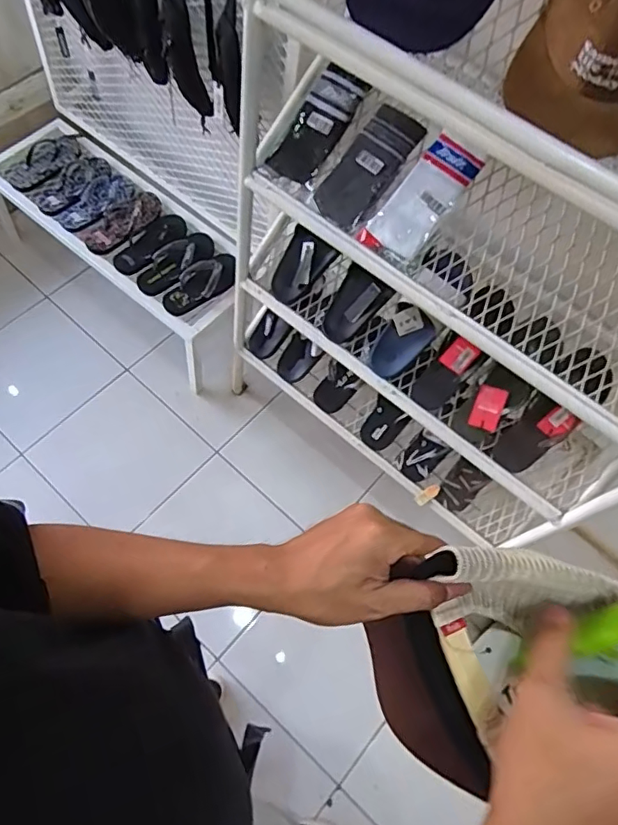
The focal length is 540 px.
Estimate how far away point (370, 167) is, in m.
0.880
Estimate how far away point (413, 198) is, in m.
0.859
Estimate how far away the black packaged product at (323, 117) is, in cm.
93.0
